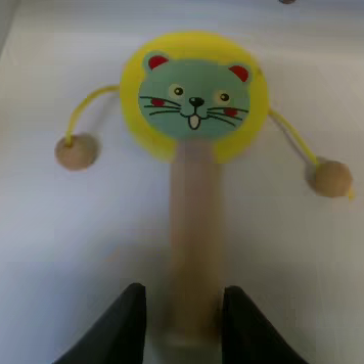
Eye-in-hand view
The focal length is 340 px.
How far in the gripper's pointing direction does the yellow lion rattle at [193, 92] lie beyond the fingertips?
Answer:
about 24 mm
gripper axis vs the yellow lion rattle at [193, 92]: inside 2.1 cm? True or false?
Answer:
false
